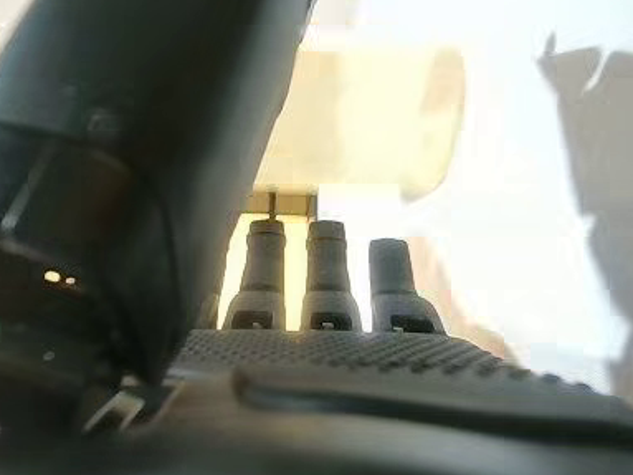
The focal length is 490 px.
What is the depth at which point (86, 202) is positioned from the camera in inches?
1.86

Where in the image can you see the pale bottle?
[377,118]

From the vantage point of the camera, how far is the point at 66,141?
47mm

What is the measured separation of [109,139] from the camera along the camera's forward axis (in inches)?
1.91

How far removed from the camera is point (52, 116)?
4.8 centimetres

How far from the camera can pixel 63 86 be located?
49mm

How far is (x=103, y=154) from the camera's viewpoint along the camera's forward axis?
0.158 feet
